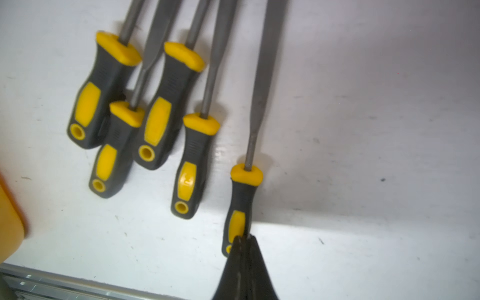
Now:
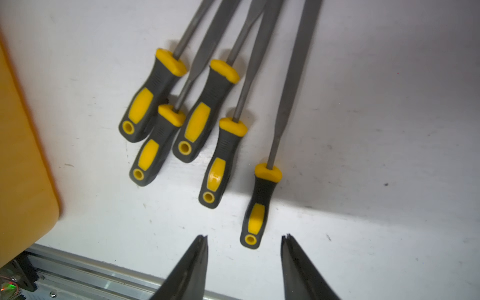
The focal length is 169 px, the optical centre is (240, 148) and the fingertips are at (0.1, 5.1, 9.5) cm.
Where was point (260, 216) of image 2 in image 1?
[240, 224]
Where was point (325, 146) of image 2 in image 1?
[311, 140]
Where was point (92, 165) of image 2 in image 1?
[51, 176]
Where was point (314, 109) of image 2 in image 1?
[296, 96]
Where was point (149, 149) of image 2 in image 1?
[106, 156]
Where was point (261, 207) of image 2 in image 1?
[241, 215]
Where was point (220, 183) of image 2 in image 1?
[193, 190]
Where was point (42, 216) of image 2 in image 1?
[5, 237]
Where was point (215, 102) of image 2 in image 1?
[177, 96]
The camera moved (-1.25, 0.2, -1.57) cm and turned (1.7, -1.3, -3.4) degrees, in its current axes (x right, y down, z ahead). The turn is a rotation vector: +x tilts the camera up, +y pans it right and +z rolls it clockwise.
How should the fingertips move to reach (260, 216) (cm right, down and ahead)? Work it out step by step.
Match in image 1: (240, 224)
Lens distortion: small
With the camera's turn undone = (240, 224) rotated by (-1.7, 1.3, 3.4) degrees = (239, 230)
Parallax in x = 239 − 260 = -21 px
Pixels from centre = 239 − 240 = -1 px
Depth = (focal length × move right − pixels from centre × move ahead) ÷ parallax = (169 × (-1.25) − (-1) × (-1.57)) ÷ (-21) = (-211.25 − 1.57) ÷ (-21) = -212.82 ÷ (-21) = 10.1 cm
Right of the camera ≈ 1.2 cm
Down from the camera ≈ 3.8 cm
From the fingertips = (right, down, depth) − fingertips = (1.2, 3.8, 10.1) − (0.1, 5.1, 9.5) = (1.1, -1.3, 0.6) cm
Would the fingertips close on that exact spot? maybe
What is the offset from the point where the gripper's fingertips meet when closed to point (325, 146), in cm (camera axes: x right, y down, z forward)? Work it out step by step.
Match in image 1: (311, 140)
Lens distortion: small
With the camera's turn undone = (311, 140) rotated by (-1.7, 1.3, 3.4) degrees = (316, 149)
Parallax in x = 316 − 325 = -9 px, too small to triangulate
Estimated depth ≈ 9.9 cm
Right of the camera = (x − centre x) × depth ÷ focal length = (325 − 240) × 9.9 ÷ 169 = 5.0 cm
Down from the camera = (y − centre y) × depth ÷ focal length = (146 − 148) × 9.9 ÷ 169 = -0.1 cm
From the fingertips = (right, down, depth) − fingertips = (5.0, -0.1, 9.9) − (0.1, 5.1, 9.5) = (4.9, -5.2, 0.4) cm
Would the fingertips close on that exact spot? no
